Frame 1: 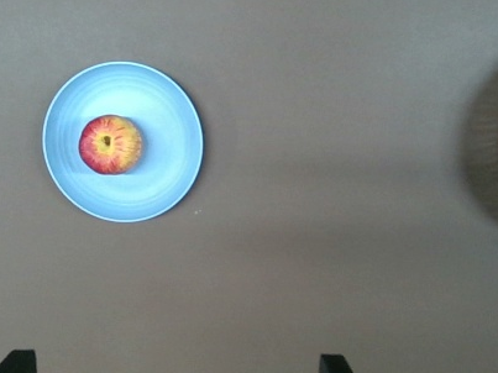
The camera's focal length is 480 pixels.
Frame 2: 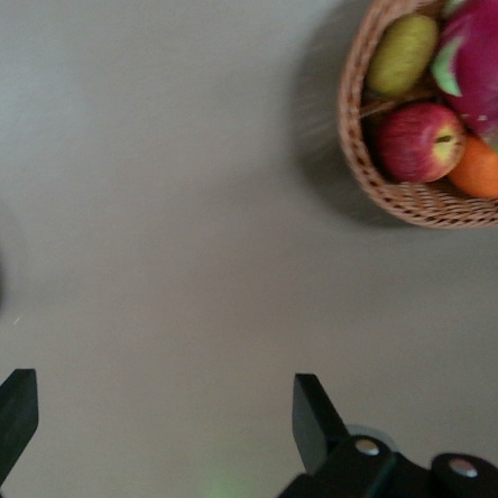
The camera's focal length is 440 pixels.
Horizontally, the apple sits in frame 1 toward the left.
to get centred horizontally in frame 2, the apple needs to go left.
